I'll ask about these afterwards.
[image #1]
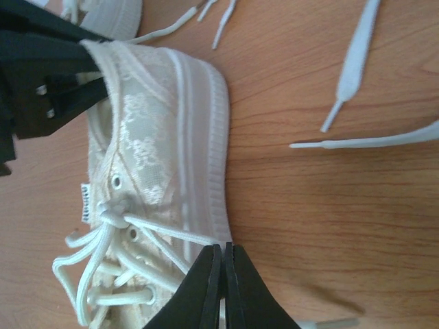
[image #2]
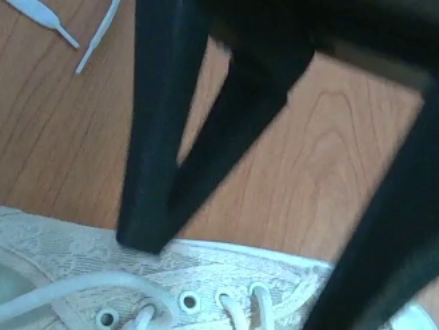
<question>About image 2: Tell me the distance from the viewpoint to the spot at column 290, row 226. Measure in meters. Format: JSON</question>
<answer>{"estimate_m": 0.282}</answer>
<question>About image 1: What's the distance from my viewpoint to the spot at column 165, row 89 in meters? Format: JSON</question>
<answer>{"estimate_m": 0.148}</answer>
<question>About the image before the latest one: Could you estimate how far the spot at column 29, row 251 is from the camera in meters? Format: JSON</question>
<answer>{"estimate_m": 0.349}</answer>
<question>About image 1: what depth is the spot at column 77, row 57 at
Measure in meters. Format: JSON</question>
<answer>{"estimate_m": 0.146}</answer>
